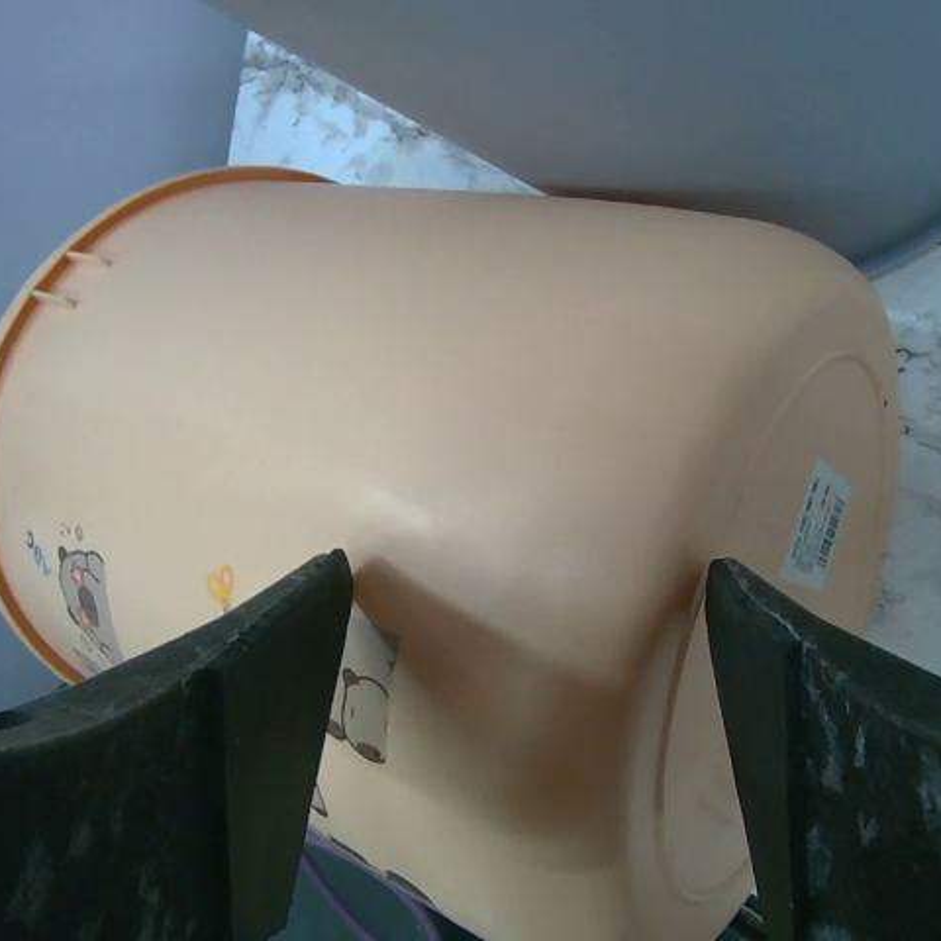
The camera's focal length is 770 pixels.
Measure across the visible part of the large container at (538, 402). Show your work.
Real span ≈ 16.2 cm
Edges: (388, 870), (457, 195)
Span in the image = √((457 − 388)² + (870 − 195)²) = 679 px
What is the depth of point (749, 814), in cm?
11.8
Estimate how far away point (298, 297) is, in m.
0.183
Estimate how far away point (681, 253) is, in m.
0.160
